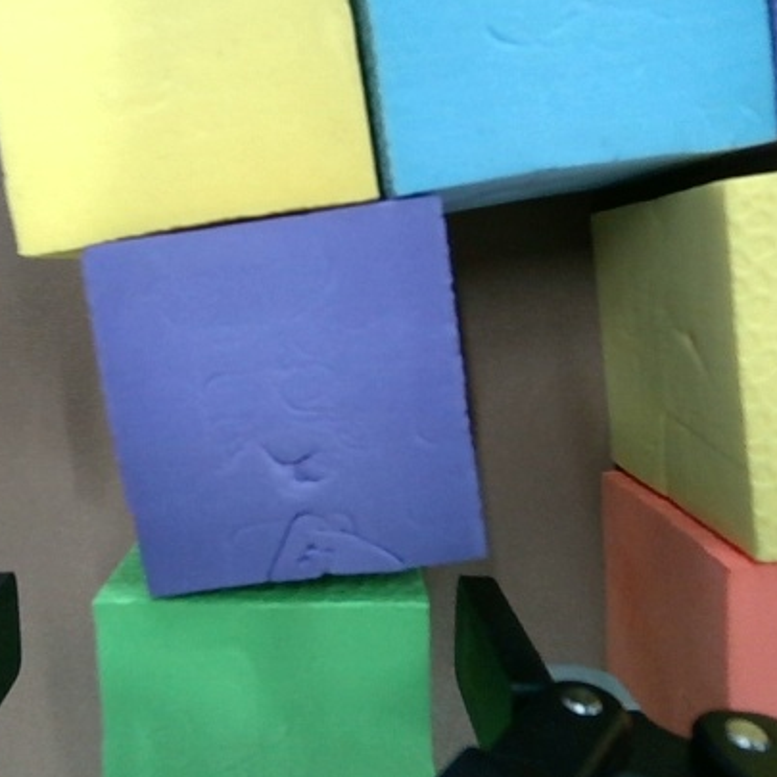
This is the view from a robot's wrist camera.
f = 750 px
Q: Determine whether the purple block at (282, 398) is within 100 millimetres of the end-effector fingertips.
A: yes
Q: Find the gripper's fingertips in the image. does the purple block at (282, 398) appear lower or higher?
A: higher
